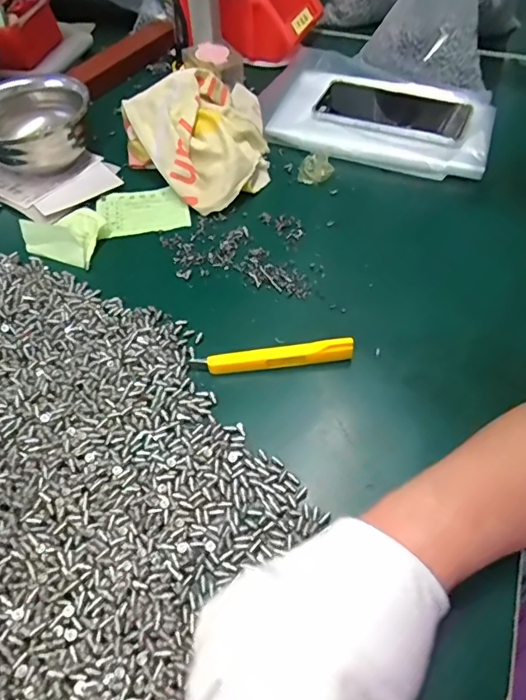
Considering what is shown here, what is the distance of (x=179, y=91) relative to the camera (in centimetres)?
49.9

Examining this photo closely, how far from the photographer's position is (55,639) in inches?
11.21

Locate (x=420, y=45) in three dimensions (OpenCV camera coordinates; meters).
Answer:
(0.174, -0.335, 0.548)

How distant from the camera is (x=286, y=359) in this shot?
0.389 metres

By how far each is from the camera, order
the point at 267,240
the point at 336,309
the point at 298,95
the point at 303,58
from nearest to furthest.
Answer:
the point at 336,309
the point at 267,240
the point at 298,95
the point at 303,58

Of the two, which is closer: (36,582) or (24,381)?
(36,582)

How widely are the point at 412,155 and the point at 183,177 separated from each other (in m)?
0.243

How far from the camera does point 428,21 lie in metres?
0.541

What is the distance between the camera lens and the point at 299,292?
43.9 cm

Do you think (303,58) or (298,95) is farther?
(303,58)

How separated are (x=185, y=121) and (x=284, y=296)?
0.216 metres

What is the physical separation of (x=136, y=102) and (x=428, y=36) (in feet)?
1.072

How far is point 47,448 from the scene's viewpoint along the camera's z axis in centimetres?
35.5

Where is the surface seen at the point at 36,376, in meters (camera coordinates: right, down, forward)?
(-0.178, 0.021, 0.393)

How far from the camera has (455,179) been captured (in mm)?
514

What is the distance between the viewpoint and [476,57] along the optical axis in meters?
0.574

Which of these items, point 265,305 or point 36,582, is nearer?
point 36,582

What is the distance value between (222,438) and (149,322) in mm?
128

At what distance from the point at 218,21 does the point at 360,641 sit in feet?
2.238

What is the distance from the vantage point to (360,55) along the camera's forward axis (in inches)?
25.11

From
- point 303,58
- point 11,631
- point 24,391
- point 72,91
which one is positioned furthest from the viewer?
point 303,58

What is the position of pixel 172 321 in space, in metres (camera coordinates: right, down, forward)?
(-0.077, -0.024, 0.425)

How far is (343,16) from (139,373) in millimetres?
605
